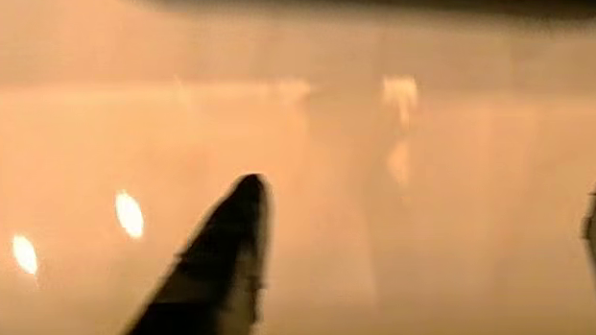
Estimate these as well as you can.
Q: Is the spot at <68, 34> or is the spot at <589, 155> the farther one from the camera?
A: spot at <589, 155>
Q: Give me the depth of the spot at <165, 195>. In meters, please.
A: 0.354
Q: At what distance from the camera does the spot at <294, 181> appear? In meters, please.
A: 0.344
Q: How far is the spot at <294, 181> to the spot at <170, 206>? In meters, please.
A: 0.071
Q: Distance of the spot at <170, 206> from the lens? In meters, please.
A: 0.355
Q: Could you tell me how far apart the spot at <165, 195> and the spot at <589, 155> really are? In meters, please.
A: 0.235
